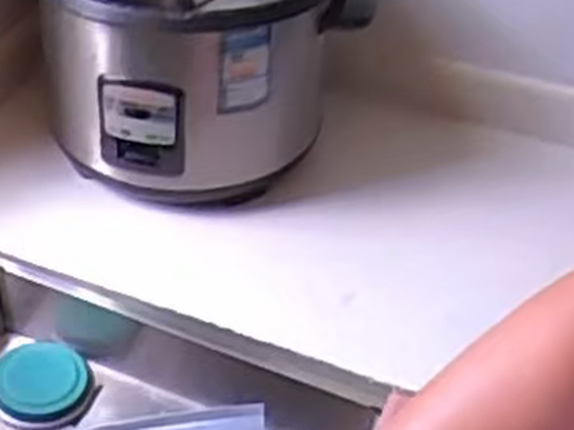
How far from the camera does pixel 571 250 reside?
912 millimetres

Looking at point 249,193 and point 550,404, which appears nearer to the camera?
point 550,404

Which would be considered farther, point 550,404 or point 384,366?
point 384,366

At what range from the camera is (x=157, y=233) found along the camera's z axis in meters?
0.920

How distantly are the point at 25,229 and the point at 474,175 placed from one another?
42.6cm

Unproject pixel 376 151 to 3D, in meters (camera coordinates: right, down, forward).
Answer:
(0.089, -0.064, 1.062)

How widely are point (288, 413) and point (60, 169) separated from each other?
1.090ft

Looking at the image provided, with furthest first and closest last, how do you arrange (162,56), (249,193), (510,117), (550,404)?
(510,117) → (249,193) → (162,56) → (550,404)

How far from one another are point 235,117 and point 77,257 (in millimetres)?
182

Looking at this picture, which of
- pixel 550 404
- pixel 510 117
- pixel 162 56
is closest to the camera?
pixel 550 404

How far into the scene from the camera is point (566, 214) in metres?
0.955

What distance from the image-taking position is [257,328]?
0.835 m

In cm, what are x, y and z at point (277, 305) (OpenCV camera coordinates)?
(-0.9, 7.3, 85.6)

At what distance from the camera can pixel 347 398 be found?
80.3 centimetres

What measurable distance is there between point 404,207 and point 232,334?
0.737ft

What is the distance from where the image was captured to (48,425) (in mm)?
806

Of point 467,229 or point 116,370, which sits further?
point 467,229

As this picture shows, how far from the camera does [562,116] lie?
109.6 cm

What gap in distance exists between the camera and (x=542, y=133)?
1105 millimetres

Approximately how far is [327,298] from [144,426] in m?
0.186

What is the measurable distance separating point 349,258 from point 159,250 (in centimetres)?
16.4

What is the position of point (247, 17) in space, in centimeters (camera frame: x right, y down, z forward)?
(-3.1, -15.5, 81.0)

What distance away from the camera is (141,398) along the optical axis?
0.844 meters
